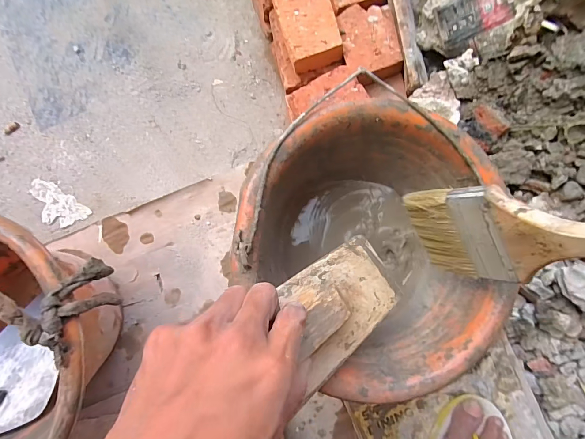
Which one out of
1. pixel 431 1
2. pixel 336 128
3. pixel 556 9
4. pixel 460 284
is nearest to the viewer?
pixel 336 128

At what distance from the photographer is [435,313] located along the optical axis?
339mm

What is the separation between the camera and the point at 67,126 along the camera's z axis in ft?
2.06

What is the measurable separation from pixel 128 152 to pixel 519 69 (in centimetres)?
62.2

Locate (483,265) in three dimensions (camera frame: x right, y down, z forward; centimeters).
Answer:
(14.2, 3.4, 24.9)

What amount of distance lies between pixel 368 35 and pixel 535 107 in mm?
243

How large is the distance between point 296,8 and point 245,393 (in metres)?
0.52

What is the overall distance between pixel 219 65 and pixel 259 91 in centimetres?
9.2

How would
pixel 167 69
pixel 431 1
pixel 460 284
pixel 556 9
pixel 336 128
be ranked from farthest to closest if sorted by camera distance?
pixel 167 69 → pixel 431 1 → pixel 556 9 → pixel 460 284 → pixel 336 128

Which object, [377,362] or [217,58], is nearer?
[377,362]

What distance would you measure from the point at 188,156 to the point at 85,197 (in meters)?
0.20

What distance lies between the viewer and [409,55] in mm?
468

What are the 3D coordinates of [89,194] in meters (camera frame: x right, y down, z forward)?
(-0.367, -0.046, 0.609)

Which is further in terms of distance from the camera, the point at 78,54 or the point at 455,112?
the point at 78,54

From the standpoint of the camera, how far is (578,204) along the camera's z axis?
40.3 centimetres

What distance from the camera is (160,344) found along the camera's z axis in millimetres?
163

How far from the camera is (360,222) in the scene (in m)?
0.41

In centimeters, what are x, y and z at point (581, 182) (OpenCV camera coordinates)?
(33.9, -4.4, 39.6)

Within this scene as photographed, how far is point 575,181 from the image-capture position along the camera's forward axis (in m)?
0.40

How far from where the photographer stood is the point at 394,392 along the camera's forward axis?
0.27 metres

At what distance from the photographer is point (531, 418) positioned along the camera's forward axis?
427mm

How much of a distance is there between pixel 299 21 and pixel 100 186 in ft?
1.45

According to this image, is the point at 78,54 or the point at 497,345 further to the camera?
the point at 78,54
